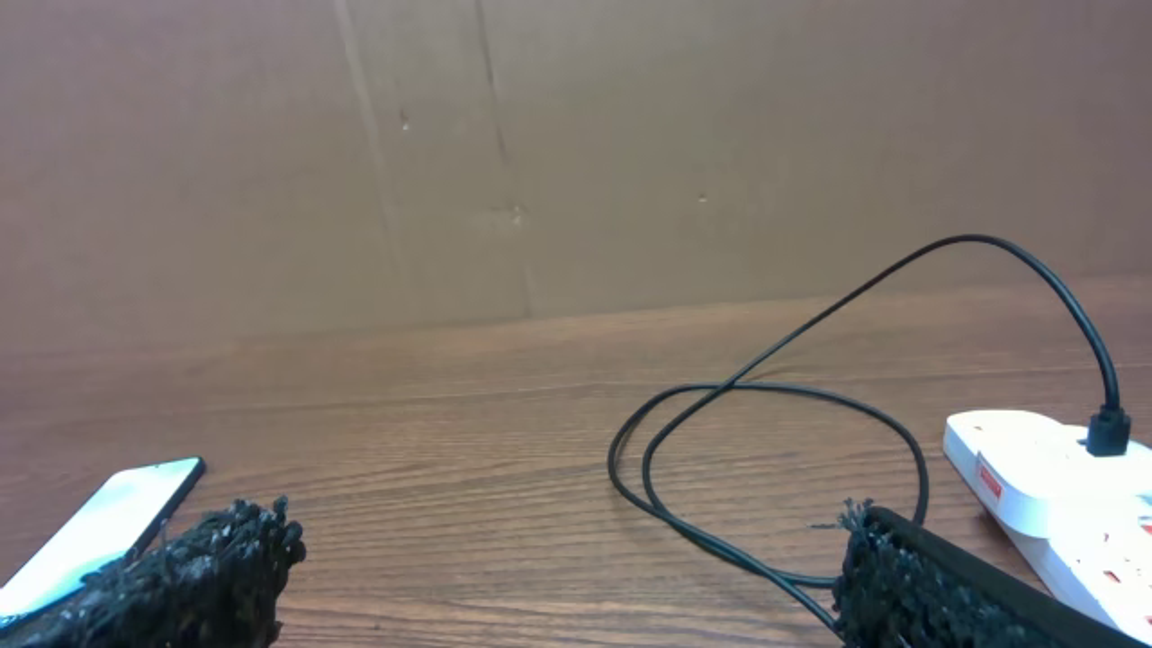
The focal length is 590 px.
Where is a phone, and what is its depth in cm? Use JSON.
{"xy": [114, 524], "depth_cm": 40.1}
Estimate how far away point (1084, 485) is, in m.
0.26
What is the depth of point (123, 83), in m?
0.61
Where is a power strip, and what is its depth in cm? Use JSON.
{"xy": [1066, 497], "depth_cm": 25.7}
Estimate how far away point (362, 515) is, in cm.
39.6
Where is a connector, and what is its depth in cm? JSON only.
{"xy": [1109, 425], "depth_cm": 26.1}
